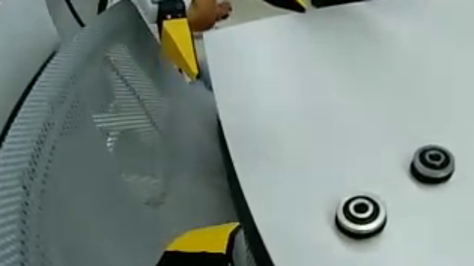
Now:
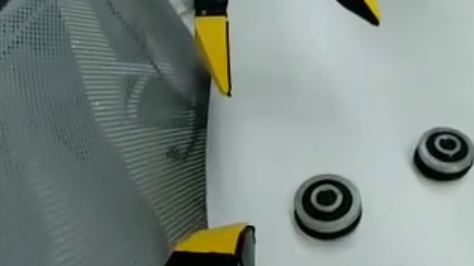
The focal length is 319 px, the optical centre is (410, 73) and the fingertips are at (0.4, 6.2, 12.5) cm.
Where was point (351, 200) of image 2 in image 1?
[378, 209]
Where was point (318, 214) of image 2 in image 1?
[354, 219]
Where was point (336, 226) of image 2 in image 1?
[368, 228]
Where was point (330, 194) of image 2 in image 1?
[363, 205]
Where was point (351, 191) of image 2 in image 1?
[377, 202]
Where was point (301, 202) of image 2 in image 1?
[341, 213]
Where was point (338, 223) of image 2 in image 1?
[370, 226]
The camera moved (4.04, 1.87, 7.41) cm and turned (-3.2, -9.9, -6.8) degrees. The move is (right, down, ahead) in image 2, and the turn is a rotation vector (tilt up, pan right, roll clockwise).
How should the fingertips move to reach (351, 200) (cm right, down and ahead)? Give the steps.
In image 1: (378, 209)
Lens distortion: noticeable, but triangulation still works here
Without the rotation = (378, 209) rotated by (3.2, 9.9, 6.8) degrees = (419, 186)
Disparity in x = 419 - 351 = 68 px
Pixels from centre = 419 - 410 = 9 px
Depth = (focal length * move right - pixels from centre * move ahead) / disparity = (319 * 4.04 - 9 * 7.41) / 68 = (1288.76 - 66.69) / 68 = 1222.07 / 68 = 18.0 cm
Right of the camera ≈ -3.6 cm
Down from the camera ≈ 7.6 cm
Offset = (right, down, depth) - fingertips = (-3.6, 7.6, 18.0) - (0.4, 6.2, 12.5) = (-4.0, 1.4, 5.5) cm
Would the fingertips close on that exact spot? no
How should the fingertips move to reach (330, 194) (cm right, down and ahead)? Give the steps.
In image 1: (363, 205)
Lens distortion: noticeable, but triangulation still works here
Without the rotation = (363, 205) rotated by (3.2, 9.9, 6.8) degrees = (405, 180)
Disparity in x = 405 - 330 = 75 px
Pixels from centre = 405 - 410 = -5 px
Depth = (focal length * move right - pixels from centre * move ahead) / disparity = (319 * 4.04 - (-5) * 7.41) / 75 = (1288.76 - (-37.05)) / 75 = 1325.81 / 75 = 17.7 cm
Right of the camera ≈ -4.8 cm
Down from the camera ≈ 7.2 cm
Offset = (right, down, depth) - fingertips = (-4.8, 7.2, 17.7) - (0.4, 6.2, 12.5) = (-5.2, 1.0, 5.2) cm
Would the fingertips close on that exact spot? no
